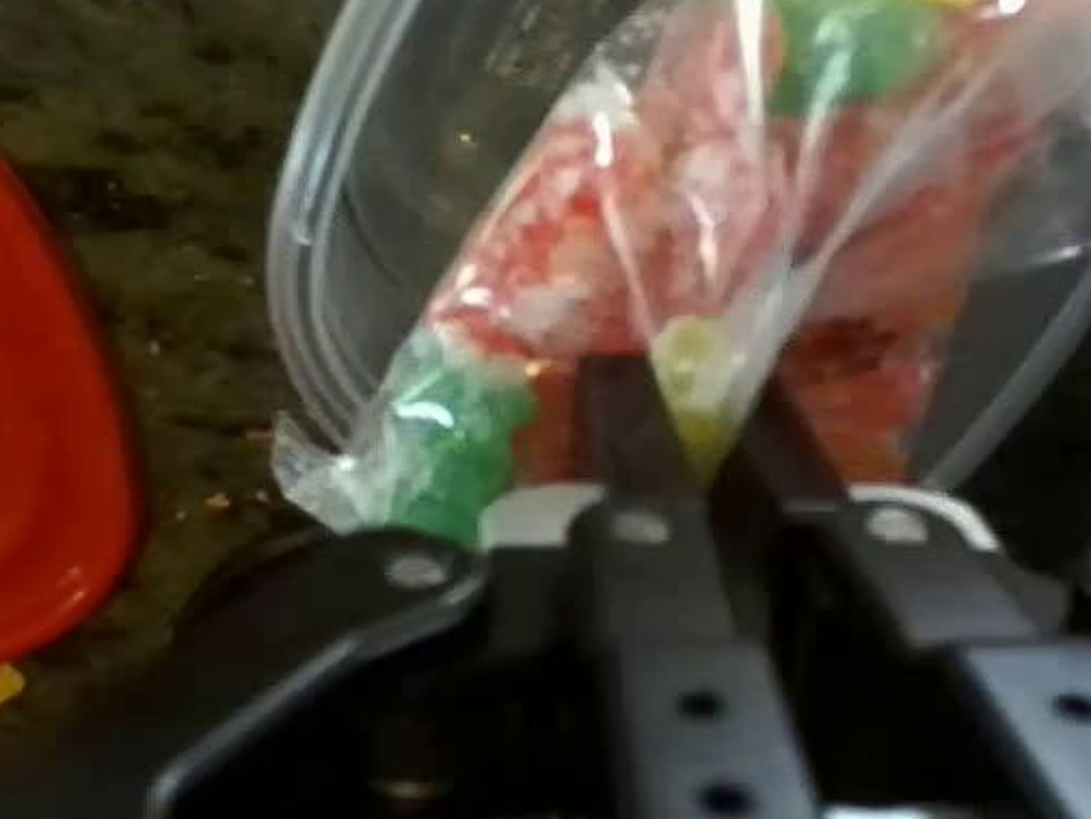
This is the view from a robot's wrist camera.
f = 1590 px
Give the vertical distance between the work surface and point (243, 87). 0.000 metres
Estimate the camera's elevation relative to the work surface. 0.344 metres
